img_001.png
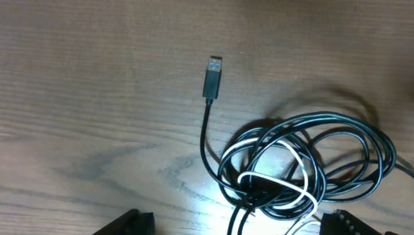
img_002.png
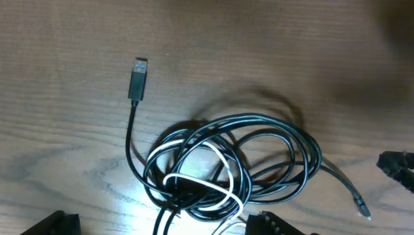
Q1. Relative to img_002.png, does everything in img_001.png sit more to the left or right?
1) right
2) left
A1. 1)

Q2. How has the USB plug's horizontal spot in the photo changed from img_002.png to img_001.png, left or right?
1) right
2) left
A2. 1)

